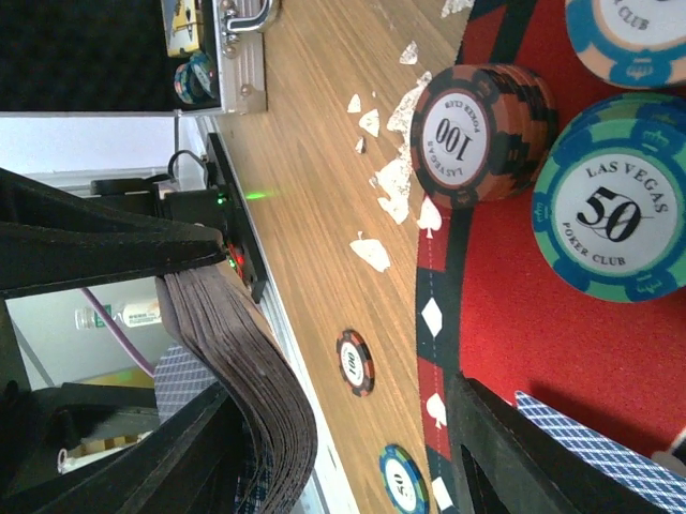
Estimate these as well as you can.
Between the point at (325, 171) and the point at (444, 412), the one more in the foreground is the point at (444, 412).
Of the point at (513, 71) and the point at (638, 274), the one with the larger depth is the point at (513, 71).
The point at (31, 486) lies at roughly 11.9 centimetres from the camera.
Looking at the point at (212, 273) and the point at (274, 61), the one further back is the point at (274, 61).
